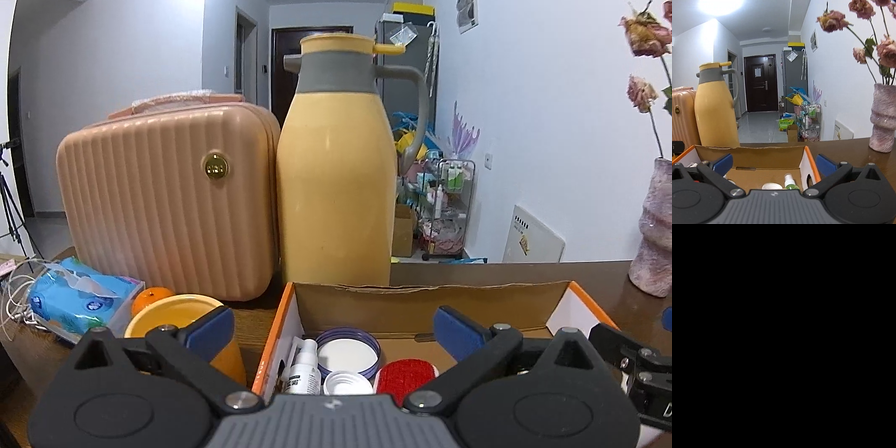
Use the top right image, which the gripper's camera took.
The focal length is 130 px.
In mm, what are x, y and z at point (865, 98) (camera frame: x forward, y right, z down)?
(798, 594, -113)

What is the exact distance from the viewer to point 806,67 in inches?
109.30

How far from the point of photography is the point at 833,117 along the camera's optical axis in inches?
57.30

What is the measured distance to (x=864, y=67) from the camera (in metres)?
0.758

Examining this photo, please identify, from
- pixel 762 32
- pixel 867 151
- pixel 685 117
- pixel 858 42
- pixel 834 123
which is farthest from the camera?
pixel 762 32

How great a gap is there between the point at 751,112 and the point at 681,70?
2.947 meters

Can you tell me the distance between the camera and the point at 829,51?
1.372m

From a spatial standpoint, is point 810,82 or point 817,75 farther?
point 810,82

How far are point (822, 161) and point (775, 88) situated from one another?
450.7 cm

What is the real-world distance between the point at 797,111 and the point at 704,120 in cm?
234.3

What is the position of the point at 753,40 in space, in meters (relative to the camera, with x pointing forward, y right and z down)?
(3.977, -1.029, -2.551)

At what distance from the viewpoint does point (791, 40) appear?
129.00 inches

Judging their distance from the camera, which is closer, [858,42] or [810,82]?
[858,42]

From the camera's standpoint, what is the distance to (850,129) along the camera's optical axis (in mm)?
1026

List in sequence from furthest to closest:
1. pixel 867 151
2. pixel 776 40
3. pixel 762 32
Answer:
1. pixel 776 40
2. pixel 762 32
3. pixel 867 151

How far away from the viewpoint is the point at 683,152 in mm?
250

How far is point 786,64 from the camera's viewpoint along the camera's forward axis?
9.145 feet

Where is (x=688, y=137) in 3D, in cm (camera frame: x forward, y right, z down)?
(33.9, -32.2, 7.9)

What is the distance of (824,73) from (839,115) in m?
0.711

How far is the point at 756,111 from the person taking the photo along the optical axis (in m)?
4.687

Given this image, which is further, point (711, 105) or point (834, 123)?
point (834, 123)

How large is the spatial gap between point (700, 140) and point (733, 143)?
0.430 feet

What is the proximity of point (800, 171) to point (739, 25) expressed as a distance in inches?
147.04
